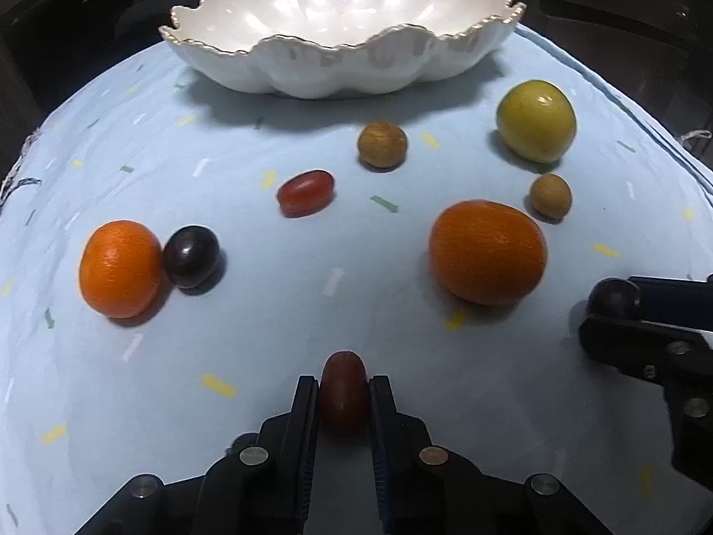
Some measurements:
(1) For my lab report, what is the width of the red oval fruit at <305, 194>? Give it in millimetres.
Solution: Around 28 mm across.
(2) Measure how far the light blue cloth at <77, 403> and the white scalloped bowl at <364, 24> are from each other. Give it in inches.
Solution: approx 14.8 in
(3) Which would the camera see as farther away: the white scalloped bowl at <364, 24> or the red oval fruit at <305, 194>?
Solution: The more distant is the white scalloped bowl.
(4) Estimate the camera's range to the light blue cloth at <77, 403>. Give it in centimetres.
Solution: 13.2 cm from the camera.
